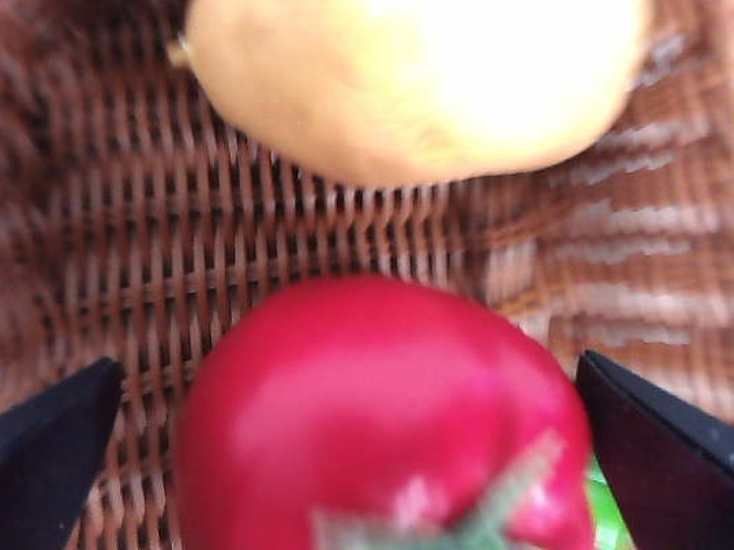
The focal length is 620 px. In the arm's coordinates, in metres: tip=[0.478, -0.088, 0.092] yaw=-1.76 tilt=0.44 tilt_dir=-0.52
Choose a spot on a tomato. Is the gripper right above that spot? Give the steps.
Tomato: at (382, 419)
Where the gripper would land: (356, 372)
Gap right in the image ~ 0.000 m
Gap up in the image ~ -0.002 m
Image right, in the arm's axes = (cos(yaw), sin(yaw)) = (cos(-1.76), sin(-1.76)) = (-0.188, -0.982)
Image up, in the arm's axes = (-sin(yaw), cos(yaw)) = (0.982, -0.188)
Move = gap right * image right + gap up * image up = 0.000 * (-0.188, -0.982) + (-0.002) * (0.982, -0.188) = (-0.002, 0.000) m
Target = tip + move = (0.478, -0.088) + (-0.002, 0.000) = (0.476, -0.088) m
Distance to move = sqrt((-0.002)**2 + 0.000**2) = 0.002 m
Lined up (within 0.02 m)? 0.002 < 0.02, so yes
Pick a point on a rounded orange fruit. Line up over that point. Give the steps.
Rounded orange fruit: at (416, 32)
Where the gripper would land: (356, 372)
Gap right in the image ~ 0.010 m
Gap up in the image ~ 0.062 m
Image right, in the arm's axes = (cos(yaw), sin(yaw)) = (cos(-1.76), sin(-1.76)) = (-0.188, -0.982)
Image up, in the arm's axes = (-sin(yaw), cos(yaw)) = (0.982, -0.188)
Move = gap right * image right + gap up * image up = 0.010 * (-0.188, -0.982) + 0.062 * (0.982, -0.188) = (0.059, -0.021) m
Target = tip + move = (0.478, -0.088) + (0.059, -0.021) = (0.537, -0.109) m
Distance to move = sqrt(0.059**2 + (-0.021)**2) = 0.063 m
Already lined up (within 0.02 m)? 0.063 >= 0.02, so no
